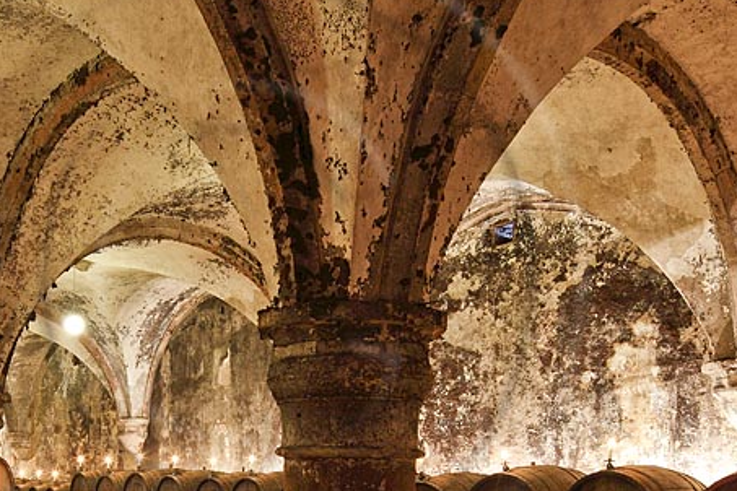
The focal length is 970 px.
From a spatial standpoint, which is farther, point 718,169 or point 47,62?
point 718,169

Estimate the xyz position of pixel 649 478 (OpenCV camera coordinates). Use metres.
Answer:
(1.97, 1.67, 7.22)

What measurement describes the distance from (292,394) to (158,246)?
8.36 meters

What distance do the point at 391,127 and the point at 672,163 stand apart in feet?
15.9

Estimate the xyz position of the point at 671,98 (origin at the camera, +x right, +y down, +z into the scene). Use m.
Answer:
(2.10, -1.04, 7.27)

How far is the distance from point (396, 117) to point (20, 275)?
4884mm

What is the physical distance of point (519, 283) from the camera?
10.8 metres

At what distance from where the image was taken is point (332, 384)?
3.92 meters

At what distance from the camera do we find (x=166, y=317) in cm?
1511

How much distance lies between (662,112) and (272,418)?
7550 millimetres

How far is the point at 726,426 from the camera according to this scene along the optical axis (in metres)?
9.00

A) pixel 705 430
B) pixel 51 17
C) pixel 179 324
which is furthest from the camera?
pixel 179 324

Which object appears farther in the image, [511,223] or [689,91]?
[511,223]

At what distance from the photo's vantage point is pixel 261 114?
4064mm

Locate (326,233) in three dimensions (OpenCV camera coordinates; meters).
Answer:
(-0.19, -0.05, 4.05)

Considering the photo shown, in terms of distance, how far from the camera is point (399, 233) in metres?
4.07

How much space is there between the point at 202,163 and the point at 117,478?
210 inches

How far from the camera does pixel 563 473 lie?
26.8ft

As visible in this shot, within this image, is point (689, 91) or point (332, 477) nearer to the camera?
point (332, 477)

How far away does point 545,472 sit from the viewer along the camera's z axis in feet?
26.3

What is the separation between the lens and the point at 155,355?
15480 millimetres

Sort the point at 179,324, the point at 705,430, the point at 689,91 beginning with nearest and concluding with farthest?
the point at 689,91
the point at 705,430
the point at 179,324

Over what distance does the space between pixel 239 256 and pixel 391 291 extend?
7.22m
